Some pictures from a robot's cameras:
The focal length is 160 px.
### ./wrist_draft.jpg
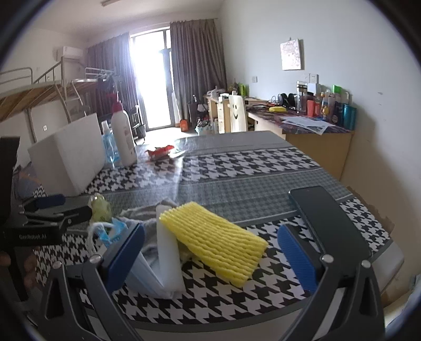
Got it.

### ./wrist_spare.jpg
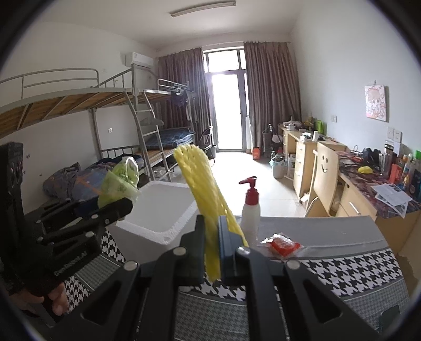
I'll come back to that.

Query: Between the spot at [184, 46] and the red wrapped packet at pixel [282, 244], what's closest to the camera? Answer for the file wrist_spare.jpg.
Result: The red wrapped packet at pixel [282, 244]
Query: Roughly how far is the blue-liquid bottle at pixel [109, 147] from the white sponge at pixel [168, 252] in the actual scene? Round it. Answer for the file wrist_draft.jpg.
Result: Approximately 40 centimeters
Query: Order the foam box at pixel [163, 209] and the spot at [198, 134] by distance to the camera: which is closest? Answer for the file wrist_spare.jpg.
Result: The foam box at pixel [163, 209]
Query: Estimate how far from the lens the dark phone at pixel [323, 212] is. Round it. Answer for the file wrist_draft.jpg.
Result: Approximately 19 centimeters
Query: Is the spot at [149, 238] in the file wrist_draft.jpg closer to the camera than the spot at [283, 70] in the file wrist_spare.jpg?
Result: Yes
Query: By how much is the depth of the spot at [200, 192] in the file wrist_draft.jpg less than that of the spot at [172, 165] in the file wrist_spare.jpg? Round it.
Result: 278 centimeters
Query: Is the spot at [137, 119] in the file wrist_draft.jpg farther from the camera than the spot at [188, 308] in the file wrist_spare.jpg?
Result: Yes
